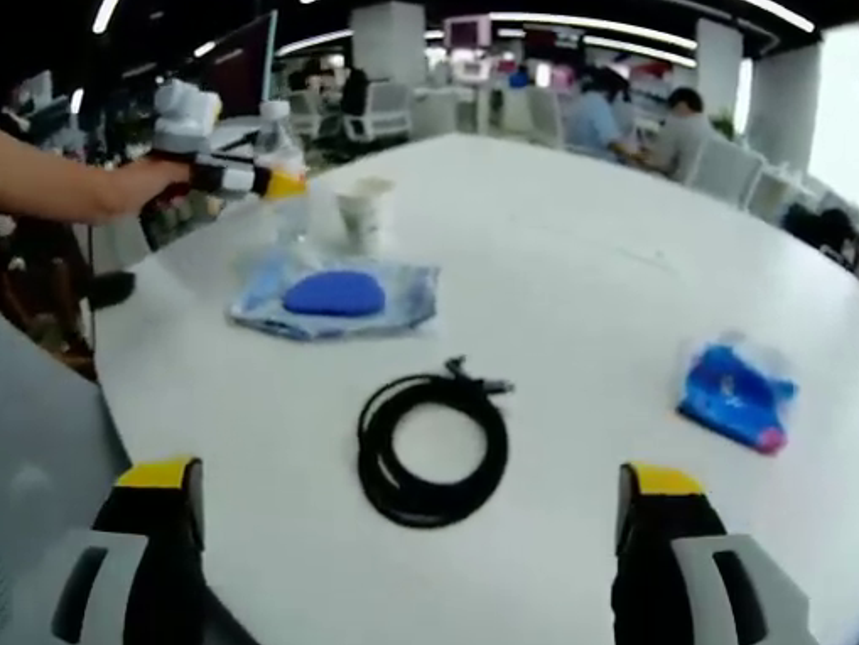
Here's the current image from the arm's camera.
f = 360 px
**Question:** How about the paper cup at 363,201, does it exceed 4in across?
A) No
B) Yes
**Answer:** A) No

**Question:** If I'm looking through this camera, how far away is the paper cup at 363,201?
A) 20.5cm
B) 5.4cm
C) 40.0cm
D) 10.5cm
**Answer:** C) 40.0cm

